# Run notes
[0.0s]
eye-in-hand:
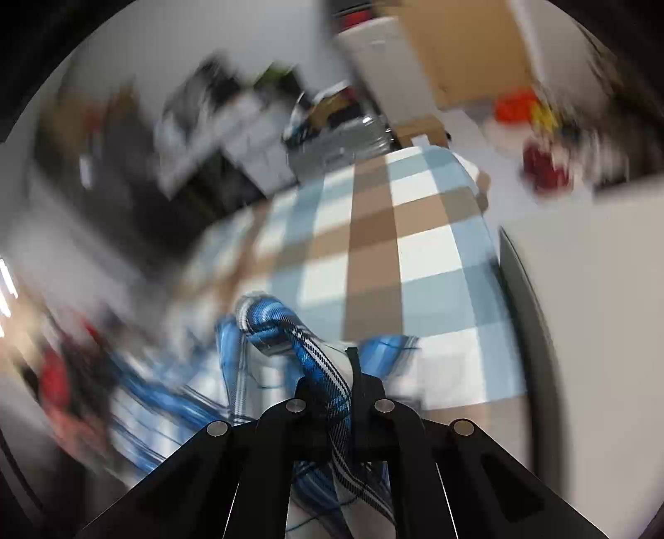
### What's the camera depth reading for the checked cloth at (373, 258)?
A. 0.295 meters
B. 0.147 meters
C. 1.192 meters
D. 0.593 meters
A

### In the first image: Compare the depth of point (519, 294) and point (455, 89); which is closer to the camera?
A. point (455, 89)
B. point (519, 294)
B

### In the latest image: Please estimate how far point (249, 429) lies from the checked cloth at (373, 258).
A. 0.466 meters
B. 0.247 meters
B

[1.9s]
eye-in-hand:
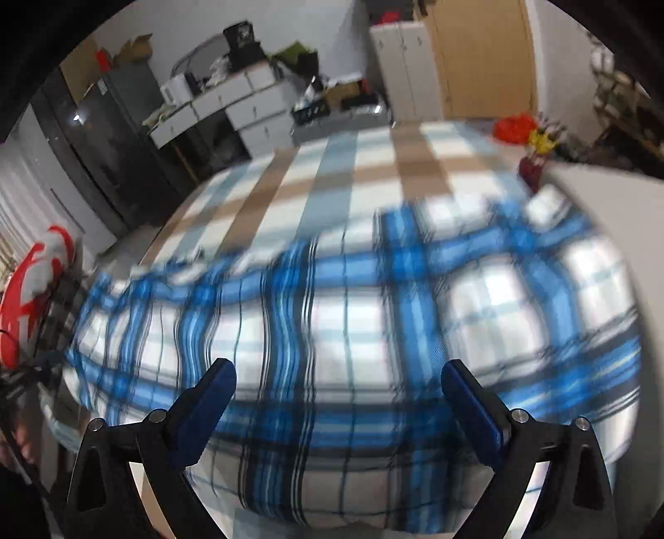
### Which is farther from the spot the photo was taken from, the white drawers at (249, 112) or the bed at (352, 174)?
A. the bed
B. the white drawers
B

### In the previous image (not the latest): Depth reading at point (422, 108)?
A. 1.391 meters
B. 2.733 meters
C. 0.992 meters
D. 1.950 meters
C

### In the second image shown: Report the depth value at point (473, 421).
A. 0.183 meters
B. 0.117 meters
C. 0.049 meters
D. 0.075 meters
D

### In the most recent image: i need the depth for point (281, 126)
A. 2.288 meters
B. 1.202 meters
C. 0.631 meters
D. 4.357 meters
B

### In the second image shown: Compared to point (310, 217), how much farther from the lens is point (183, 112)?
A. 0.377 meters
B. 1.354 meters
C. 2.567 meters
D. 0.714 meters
D

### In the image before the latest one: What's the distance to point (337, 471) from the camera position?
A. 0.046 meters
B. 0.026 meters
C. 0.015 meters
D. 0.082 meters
D

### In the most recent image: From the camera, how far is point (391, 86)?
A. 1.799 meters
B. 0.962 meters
B

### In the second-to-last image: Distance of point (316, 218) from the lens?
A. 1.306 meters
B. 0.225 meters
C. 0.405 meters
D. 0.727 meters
C

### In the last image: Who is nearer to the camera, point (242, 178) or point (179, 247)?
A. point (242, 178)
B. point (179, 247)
B

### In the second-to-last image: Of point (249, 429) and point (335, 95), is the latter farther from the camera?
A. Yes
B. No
A

